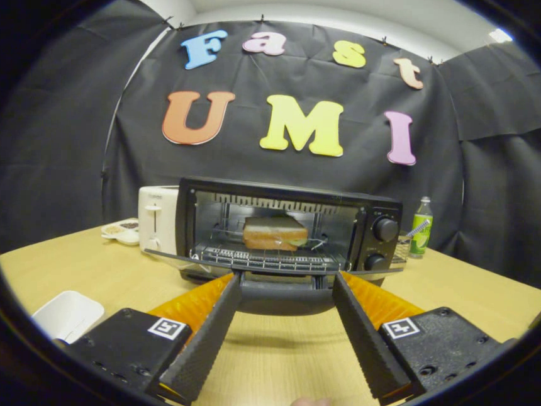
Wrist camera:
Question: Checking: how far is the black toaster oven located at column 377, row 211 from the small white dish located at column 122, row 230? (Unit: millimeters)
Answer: 601 mm

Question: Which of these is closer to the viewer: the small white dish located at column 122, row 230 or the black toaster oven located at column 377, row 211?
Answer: the black toaster oven

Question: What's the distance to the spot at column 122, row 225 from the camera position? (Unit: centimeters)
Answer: 49.2 cm

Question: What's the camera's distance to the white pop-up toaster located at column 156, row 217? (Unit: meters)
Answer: 0.357 m

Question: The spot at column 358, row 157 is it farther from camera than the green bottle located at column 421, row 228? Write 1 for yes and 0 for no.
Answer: 1

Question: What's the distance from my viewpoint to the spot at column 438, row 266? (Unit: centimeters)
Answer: 40.7 cm

